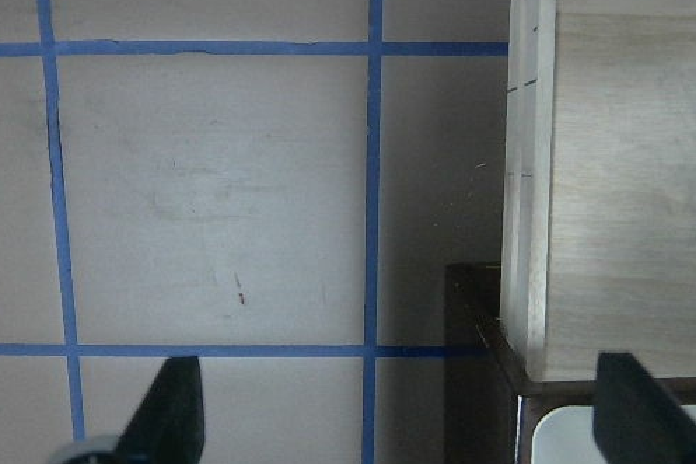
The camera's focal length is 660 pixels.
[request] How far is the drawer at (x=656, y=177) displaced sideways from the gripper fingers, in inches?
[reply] Right: 6.3 inches.
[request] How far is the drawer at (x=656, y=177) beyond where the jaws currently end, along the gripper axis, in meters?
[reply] 0.229 meters.
